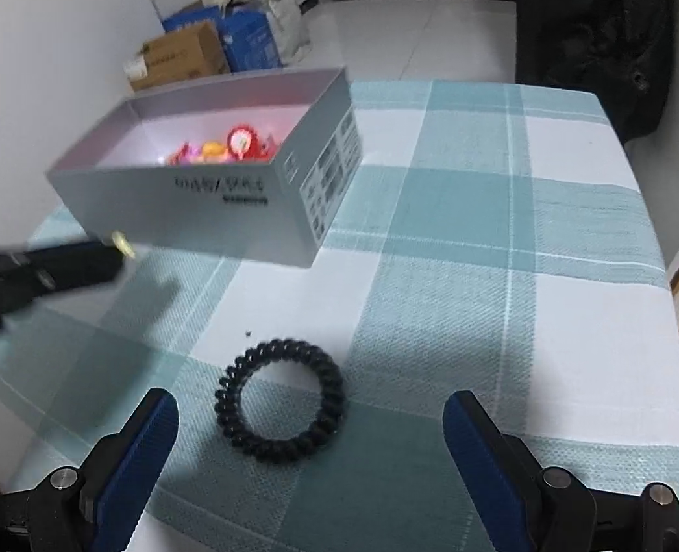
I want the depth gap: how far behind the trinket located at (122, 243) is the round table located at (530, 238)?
about 1.1 in
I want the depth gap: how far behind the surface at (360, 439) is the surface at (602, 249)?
about 1.2 in
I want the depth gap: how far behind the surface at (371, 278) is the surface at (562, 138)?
about 1.6 in
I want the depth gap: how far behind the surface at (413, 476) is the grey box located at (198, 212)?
about 2.4 in
